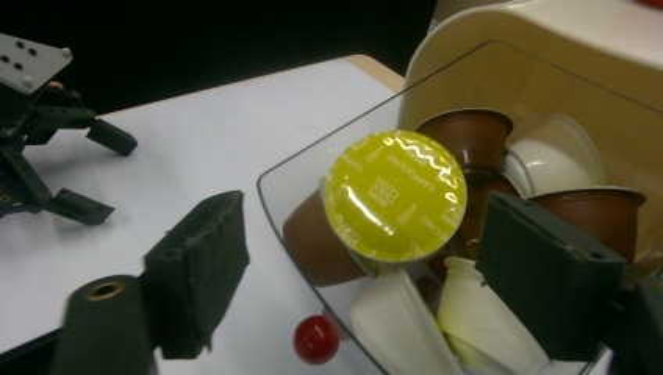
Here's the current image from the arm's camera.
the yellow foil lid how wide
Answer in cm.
5.2 centimeters wide.

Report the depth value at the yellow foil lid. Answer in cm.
Around 12.7 centimeters.

